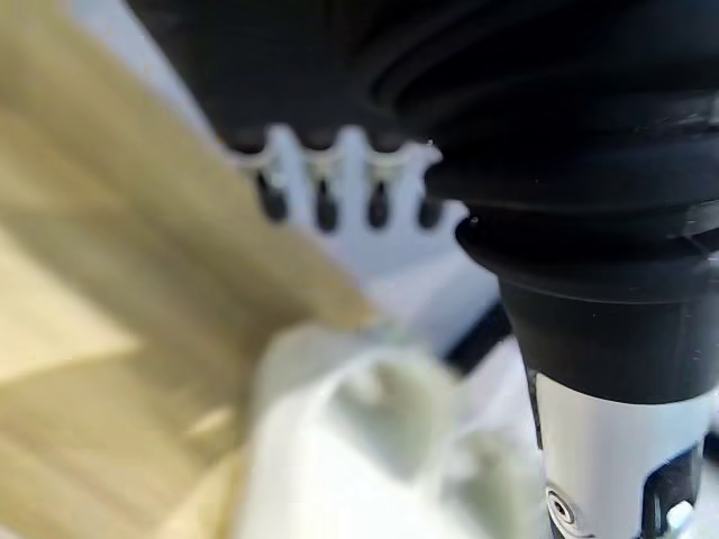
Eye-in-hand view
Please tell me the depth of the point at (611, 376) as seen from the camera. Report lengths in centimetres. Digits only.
8.2
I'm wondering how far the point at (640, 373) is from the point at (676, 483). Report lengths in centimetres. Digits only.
4.0
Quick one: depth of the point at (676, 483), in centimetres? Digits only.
9.2
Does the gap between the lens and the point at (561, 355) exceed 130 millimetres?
No.
